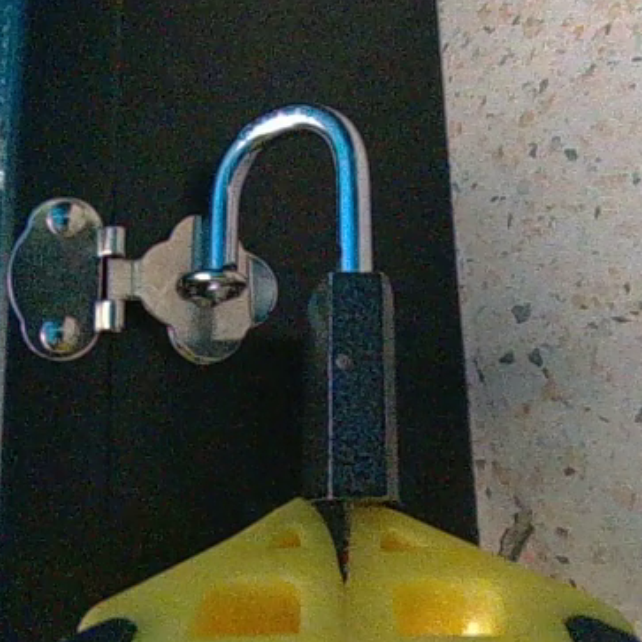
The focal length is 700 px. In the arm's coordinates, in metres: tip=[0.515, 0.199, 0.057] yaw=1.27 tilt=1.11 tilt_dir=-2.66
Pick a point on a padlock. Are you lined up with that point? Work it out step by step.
Padlock: pixel (349, 416)
Going straight down, the gripper lands at: (559, 521)
Offset right in the image ≈ 0.007 m (as if seen from straight overhead; perspective puts the point's pixel left of the landing spot)
Offset up in the image ≈ 0.017 m
Image right, in the arm's axes = (cos(yaw), sin(yaw)) = (cos(1.27), sin(1.27)) = (0.296, 0.955)
Image up, in the arm's axes = (-sin(yaw), cos(yaw)) = (-0.955, 0.296)
Move = offset right × image right + offset up × image up = 0.007 × (0.296, 0.955) + 0.017 × (-0.955, 0.296) = (-0.014, 0.012) m
Goal = tip + move = (0.515, 0.199) + (-0.014, 0.012) = (0.501, 0.211) m
Distance to move = √((-0.014)² + 0.012²) = 0.018 m
Lined up (within 0.02 m)? 0.018 < 0.02, so yes
